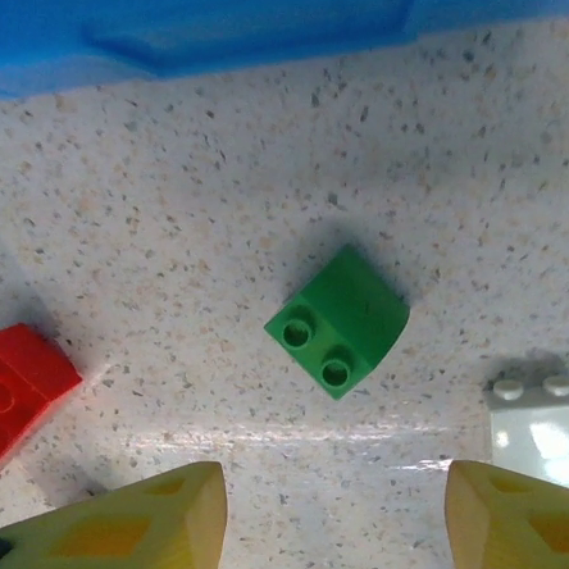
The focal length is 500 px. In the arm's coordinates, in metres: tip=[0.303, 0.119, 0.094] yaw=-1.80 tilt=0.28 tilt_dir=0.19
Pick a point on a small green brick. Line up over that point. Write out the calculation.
Small green brick: pixel (341, 324)
Spot straight below the gripper: (355, 382)
Offset right in the picture ~ -0.005 m
Offset up in the picture ~ 0.016 m
Picture right, in the arm's axes = (cos(yaw), sin(yaw)) = (cos(-1.80), sin(-1.80)) = (-0.227, -0.974)
Picture up, in the arm's axes = (-sin(yaw), cos(yaw)) = (0.974, -0.227)
Move = offset right * picture right + offset up * picture up = -0.005 * (-0.227, -0.974) + 0.016 * (0.974, -0.227) = (0.017, 0.001) m
New position = tip + move = (0.303, 0.119) + (0.017, 0.001) = (0.320, 0.120) m
Distance to move = sqrt(0.017**2 + 0.001**2) = 0.017 m
Lined up before moving (within 0.02 m)? 0.017 < 0.02, so yes
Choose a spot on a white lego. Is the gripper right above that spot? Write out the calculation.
White lego: pixel (540, 424)
Spot straight below the gripper: (355, 382)
Offset right in the picture ~ 0.058 m
Offset up in the picture ~ -0.018 m
Picture right, in the arm's axes = (cos(yaw), sin(yaw)) = (cos(-1.80), sin(-1.80)) = (-0.227, -0.974)
Picture up, in the arm's axes = (-sin(yaw), cos(yaw)) = (0.974, -0.227)
Move = offset right * picture right + offset up * picture up = 0.058 * (-0.227, -0.974) + (-0.018) * (0.974, -0.227) = (-0.031, -0.052) m
New position = tip + move = (0.303, 0.119) + (-0.031, -0.052) = (0.272, 0.067) m
Distance to move = sqrt((-0.031)**2 + (-0.052)**2) = 0.061 m
Lined up (within 0.02 m)? 0.061 >= 0.02, so no
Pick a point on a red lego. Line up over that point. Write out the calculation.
Red lego: pixel (8, 382)
Spot straight below the gripper: (355, 382)
Offset right in the picture ~ -0.120 m
Offset up in the picture ~ -0.009 m
Picture right, in the arm's axes = (cos(yaw), sin(yaw)) = (cos(-1.80), sin(-1.80)) = (-0.227, -0.974)
Picture up, in the arm's axes = (-sin(yaw), cos(yaw)) = (0.974, -0.227)
Move = offset right * picture right + offset up * picture up = -0.120 * (-0.227, -0.974) + (-0.009) * (0.974, -0.227) = (0.018, 0.119) m
New position = tip + move = (0.303, 0.119) + (0.018, 0.119) = (0.321, 0.238) m
Distance to move = sqrt(0.018**2 + 0.119**2) = 0.120 m
Lined up before moving (within 0.02 m)? 0.120 >= 0.02, so no
